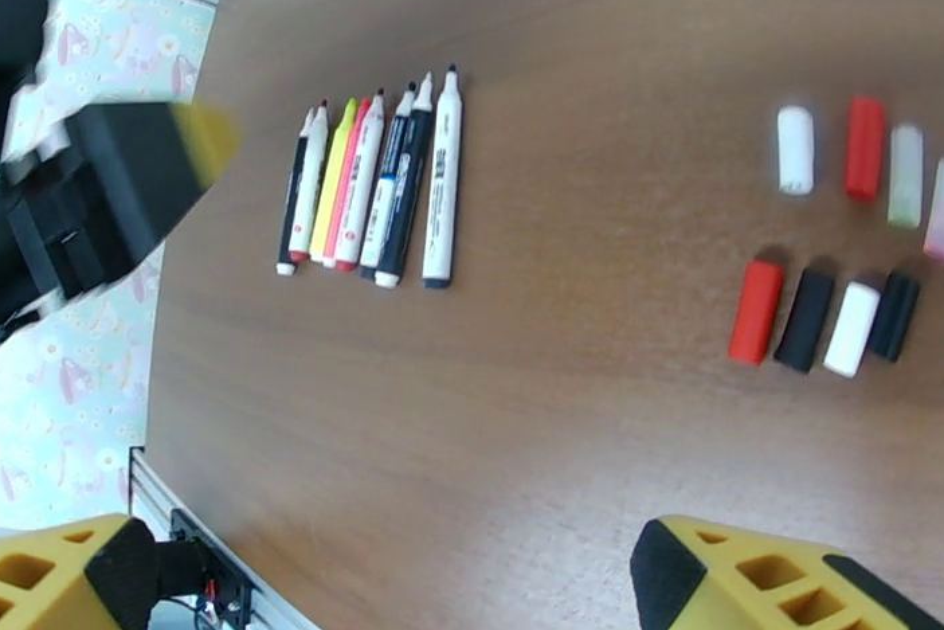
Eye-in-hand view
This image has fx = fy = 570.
Measured only along the gripper's pointing direction, how far away from the fingertips is the caps at (864, 167)? Round it. Say it as you would aloud.
=> four inches
Measured only along the gripper's pointing direction, how far away from the fingertips is the pens at (369, 183)? Round it. Say it as you would aloud.
=> twelve inches
Does the extended centerline of the gripper come within 1 inch of the pens at (369, 183)? Answer yes or no.
=> no
